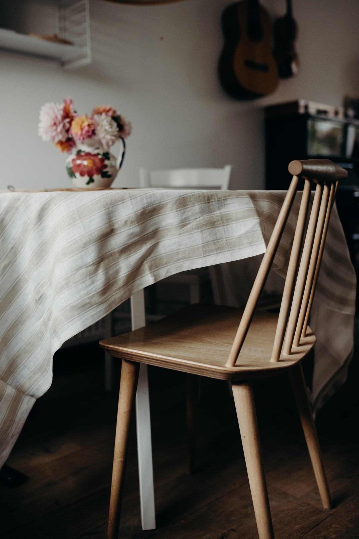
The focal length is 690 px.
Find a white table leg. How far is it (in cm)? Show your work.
Position in the image: (143, 424)
Edges: (137, 293), (148, 529)
Size in the image = √((148 − 137)² + (529 − 293)²) = 236 px
True size ≈ 54.6 cm
Depth = focal length × true size ÷ size in the image = 690 × 54.6 ÷ 236 = 159.6 cm
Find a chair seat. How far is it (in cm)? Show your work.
Position in the image: (208, 343)
Edges: (101, 341), (311, 346)
Size in the image = √((311 − 101)² + (346 − 341)²) = 210 px
True size ≈ 46.3 cm
Depth = focal length × true size ÷ size in the image = 690 × 46.3 ÷ 210 = 152.1 cm
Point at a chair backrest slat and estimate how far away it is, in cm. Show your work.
Position in the image: (308, 257)
Edges: (271, 359), (324, 159)
Size in the image = √((324 − 271)² + (359 − 159)²) = 207 px
True size ≈ 43.8 cm
Depth = focal length × true size ÷ size in the image = 690 × 43.8 ÷ 207 = 146.0 cm
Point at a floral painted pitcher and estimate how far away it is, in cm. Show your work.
Position in the image: (94, 164)
Edges: (66, 169), (123, 159)
Size in the image = √((123 − 66)² + (169 − 159)²) = 58 px
True size ≈ 16.3 cm
Depth = focal length × true size ÷ size in the image = 690 × 16.3 ÷ 58 = 193.9 cm
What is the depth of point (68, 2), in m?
2.76
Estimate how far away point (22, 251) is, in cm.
149.6
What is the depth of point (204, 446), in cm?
198.8
